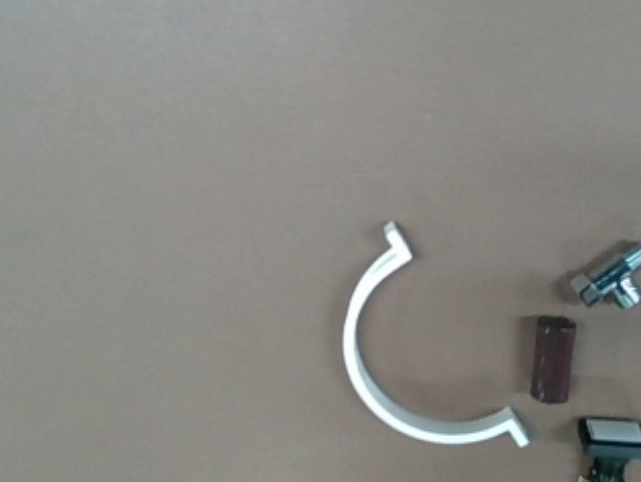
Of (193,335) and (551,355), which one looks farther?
(193,335)

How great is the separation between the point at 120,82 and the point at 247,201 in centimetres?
12.7

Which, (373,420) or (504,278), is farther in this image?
(373,420)

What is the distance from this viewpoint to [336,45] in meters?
0.561

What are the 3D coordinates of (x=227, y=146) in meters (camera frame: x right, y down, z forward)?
(-0.068, -0.070, 0.587)

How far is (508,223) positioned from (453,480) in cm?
21.6

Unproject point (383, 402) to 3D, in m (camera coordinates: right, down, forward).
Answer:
(0.049, 0.124, 0.606)

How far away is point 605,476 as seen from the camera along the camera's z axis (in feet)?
1.960

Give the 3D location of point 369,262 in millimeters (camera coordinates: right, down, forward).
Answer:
(37, 16, 595)

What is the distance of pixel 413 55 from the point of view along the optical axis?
557 millimetres

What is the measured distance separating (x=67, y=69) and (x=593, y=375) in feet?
1.505

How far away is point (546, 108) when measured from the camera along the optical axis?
554 millimetres

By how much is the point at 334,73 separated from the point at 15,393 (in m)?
0.366

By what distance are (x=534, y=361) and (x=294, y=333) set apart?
0.609ft

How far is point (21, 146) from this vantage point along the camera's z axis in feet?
1.984

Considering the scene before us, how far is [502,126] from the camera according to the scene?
22.07 inches

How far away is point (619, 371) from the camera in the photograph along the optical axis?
59.3 cm

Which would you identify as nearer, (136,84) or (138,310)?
(136,84)

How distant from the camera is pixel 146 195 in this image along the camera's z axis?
0.603 meters

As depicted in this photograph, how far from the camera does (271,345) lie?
619 mm

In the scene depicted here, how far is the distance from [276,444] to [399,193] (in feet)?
0.748
